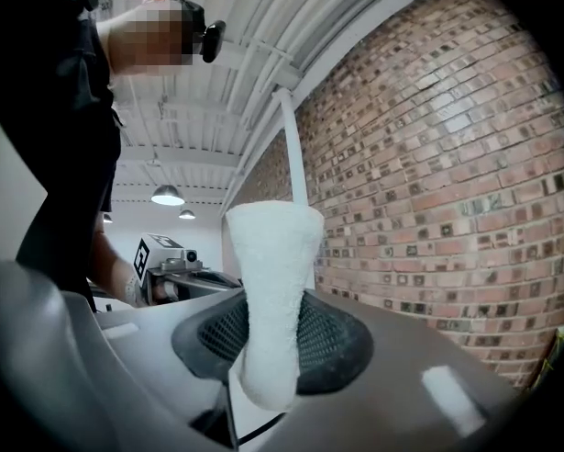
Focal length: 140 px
Comparing pixel (205, 187) and pixel (243, 164), the more distant object is pixel (205, 187).
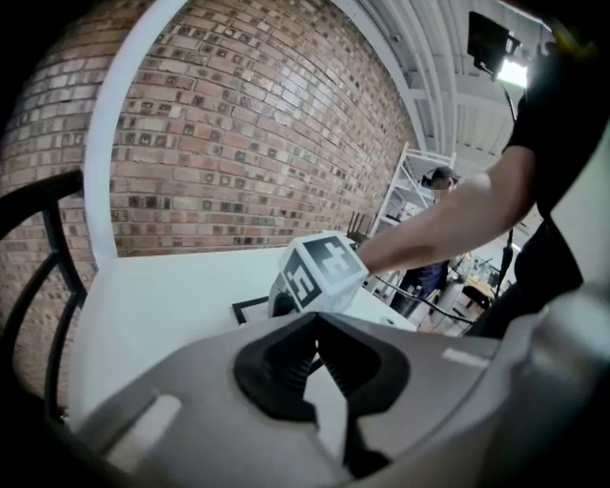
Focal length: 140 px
Comparing pixel (180, 313) and pixel (320, 171), the more distant object is pixel (320, 171).
